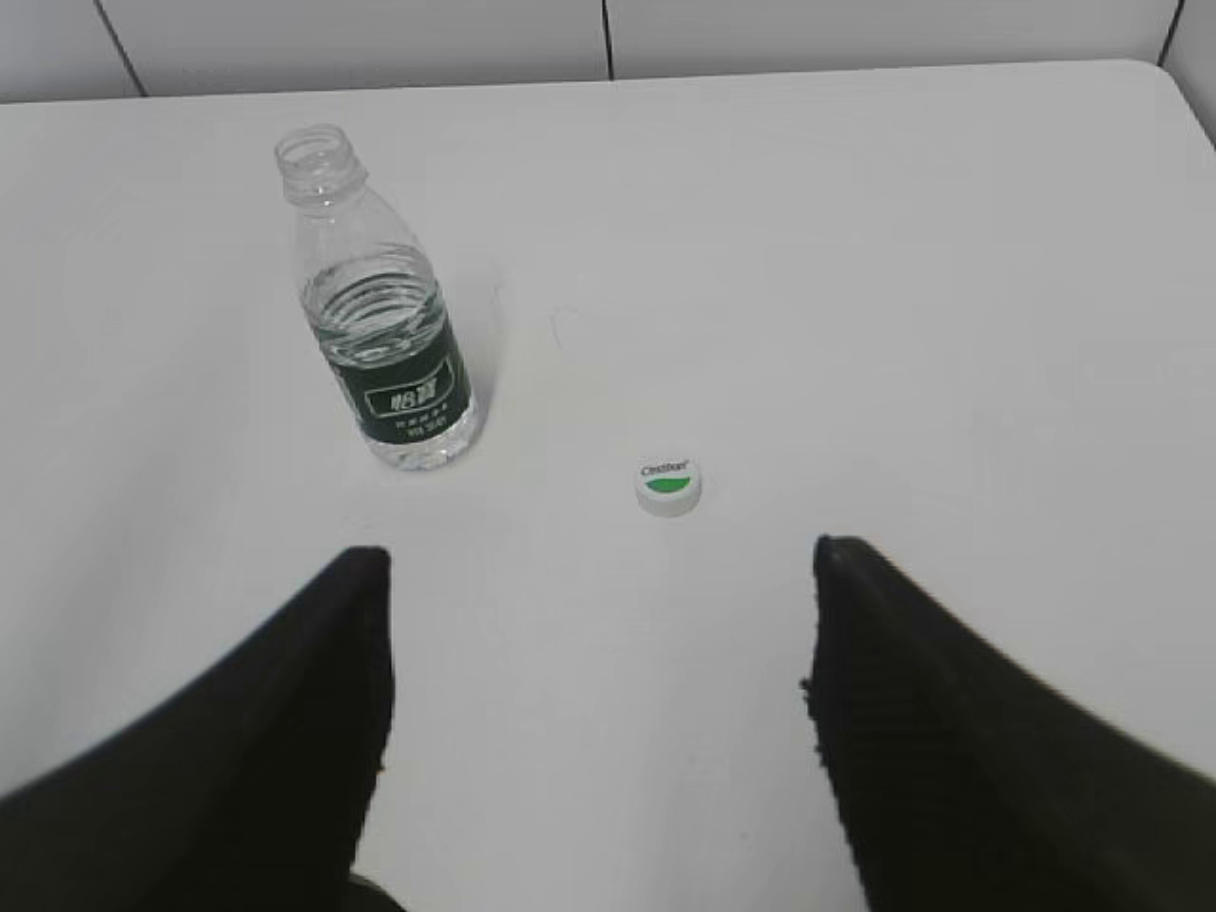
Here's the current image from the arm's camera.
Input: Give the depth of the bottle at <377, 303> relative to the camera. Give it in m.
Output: 0.393 metres, roughly.
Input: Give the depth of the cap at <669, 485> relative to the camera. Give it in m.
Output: 0.433 metres, roughly.
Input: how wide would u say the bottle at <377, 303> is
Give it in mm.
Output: About 58 millimetres, judging by the image.
